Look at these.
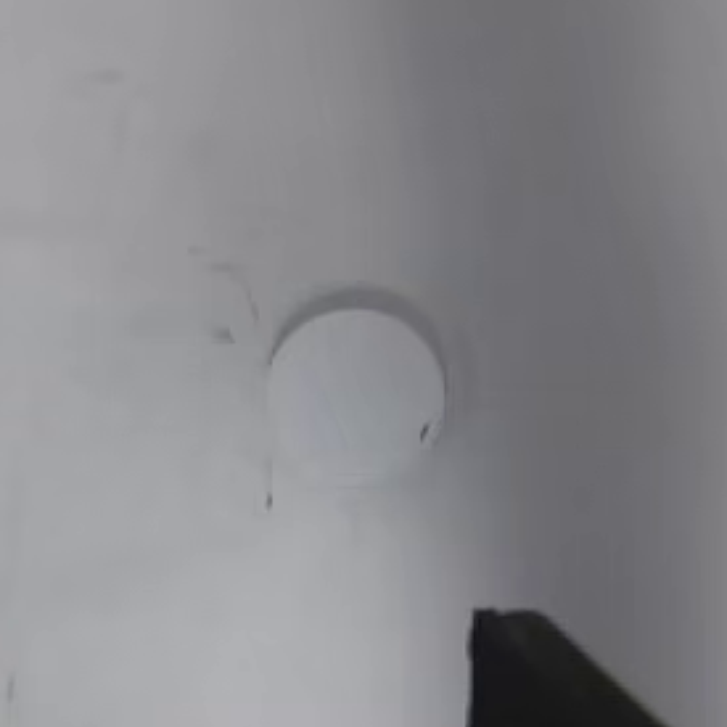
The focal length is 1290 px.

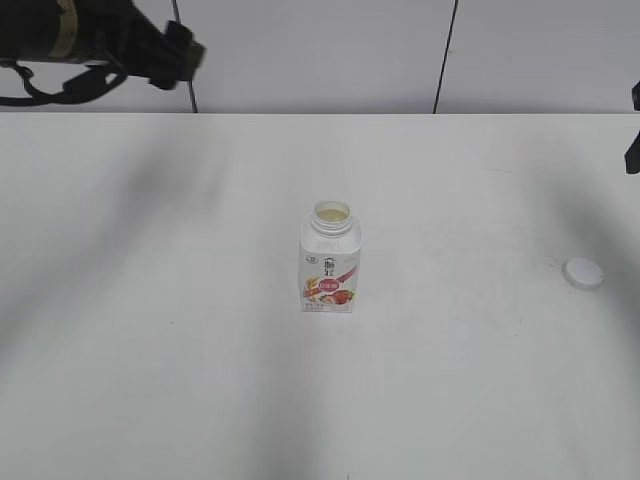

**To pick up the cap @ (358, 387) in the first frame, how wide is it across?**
3.7 cm

